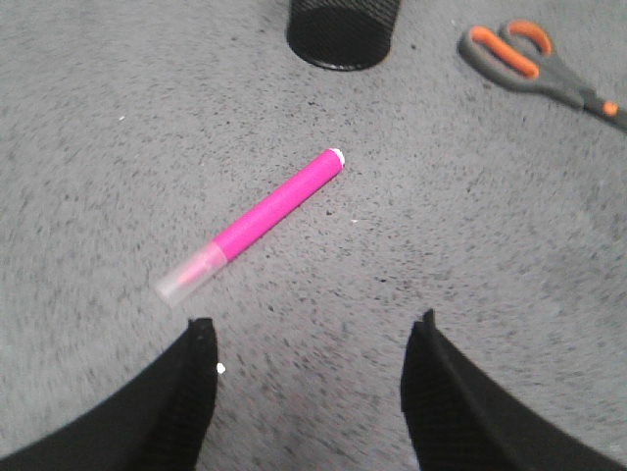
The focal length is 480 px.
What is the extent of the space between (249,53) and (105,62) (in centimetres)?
9.9

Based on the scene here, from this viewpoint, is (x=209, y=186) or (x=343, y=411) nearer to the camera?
(x=343, y=411)

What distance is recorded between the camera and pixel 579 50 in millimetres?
385

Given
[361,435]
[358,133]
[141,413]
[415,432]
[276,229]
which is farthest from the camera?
[358,133]

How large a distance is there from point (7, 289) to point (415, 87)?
27.8 centimetres

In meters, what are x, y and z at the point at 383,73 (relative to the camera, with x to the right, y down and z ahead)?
(0.051, -0.104, 0.353)

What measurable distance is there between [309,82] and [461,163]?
0.391 feet

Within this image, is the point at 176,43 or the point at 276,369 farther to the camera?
the point at 176,43

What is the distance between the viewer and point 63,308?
233mm

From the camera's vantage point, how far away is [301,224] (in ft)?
0.89

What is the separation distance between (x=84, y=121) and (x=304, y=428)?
0.23m

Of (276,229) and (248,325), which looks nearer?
(248,325)

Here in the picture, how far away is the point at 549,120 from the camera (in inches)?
13.20

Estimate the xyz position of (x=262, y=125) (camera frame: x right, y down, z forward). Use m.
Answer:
(-0.034, -0.059, 0.314)

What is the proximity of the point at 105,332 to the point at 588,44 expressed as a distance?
0.40 meters

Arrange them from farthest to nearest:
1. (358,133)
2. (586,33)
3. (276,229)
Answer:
1. (586,33)
2. (358,133)
3. (276,229)

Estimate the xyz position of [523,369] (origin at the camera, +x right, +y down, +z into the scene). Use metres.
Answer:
(0.100, 0.073, 0.232)

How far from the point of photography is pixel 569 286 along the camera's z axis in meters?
0.26

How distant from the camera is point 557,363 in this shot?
0.771 ft

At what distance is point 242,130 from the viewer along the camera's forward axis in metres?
0.31

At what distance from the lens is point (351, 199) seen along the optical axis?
284mm

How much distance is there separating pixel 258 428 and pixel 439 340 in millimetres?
136

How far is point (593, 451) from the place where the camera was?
0.07 metres
